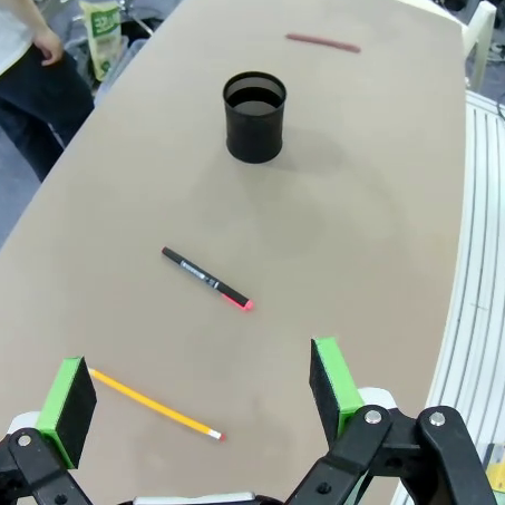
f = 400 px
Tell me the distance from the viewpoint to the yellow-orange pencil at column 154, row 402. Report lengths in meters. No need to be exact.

0.43 m.

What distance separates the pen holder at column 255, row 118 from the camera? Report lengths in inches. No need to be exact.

19 in.

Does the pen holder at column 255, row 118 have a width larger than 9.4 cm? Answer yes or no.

No.

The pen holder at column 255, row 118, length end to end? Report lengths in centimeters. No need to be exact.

13 cm.

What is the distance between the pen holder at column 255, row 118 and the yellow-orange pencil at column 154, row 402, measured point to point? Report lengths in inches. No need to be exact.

14 in.

